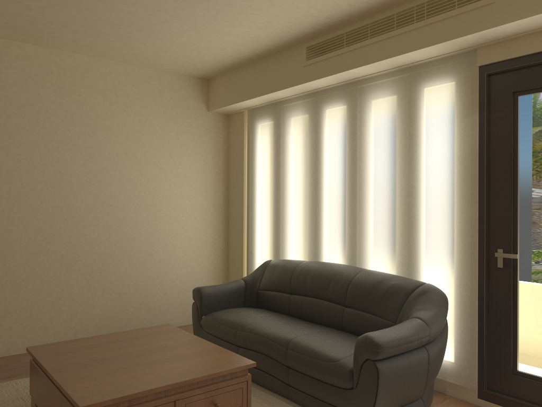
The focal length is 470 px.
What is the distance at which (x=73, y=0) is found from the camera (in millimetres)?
3585

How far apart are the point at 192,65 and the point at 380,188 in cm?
259

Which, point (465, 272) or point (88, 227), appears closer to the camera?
point (465, 272)

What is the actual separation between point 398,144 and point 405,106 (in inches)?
12.3

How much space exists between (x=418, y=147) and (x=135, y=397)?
276 centimetres

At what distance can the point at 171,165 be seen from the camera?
18.1ft

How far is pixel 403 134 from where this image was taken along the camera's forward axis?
154 inches

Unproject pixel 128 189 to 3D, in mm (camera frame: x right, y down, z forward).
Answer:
(-1579, -155, 5197)

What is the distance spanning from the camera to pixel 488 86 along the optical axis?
3383 millimetres

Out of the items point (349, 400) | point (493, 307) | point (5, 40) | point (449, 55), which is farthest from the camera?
point (5, 40)

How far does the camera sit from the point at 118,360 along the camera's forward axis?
291 cm

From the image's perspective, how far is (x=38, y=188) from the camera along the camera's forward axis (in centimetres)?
463

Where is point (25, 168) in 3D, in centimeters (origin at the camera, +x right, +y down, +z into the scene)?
(-239, -34, 455)

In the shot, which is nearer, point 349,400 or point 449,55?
point 349,400

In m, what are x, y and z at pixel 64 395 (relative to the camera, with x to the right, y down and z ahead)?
(-1.12, 1.04, 2.54)

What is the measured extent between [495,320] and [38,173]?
4.25 m

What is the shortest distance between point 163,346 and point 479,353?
2261 millimetres

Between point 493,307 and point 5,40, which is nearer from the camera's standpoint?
point 493,307

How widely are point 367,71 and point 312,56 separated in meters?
0.67

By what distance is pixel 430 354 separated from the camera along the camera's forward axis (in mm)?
3173

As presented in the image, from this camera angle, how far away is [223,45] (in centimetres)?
458

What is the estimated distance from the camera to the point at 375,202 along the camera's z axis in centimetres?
413

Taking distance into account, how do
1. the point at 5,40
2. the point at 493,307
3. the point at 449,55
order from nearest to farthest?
the point at 493,307 → the point at 449,55 → the point at 5,40
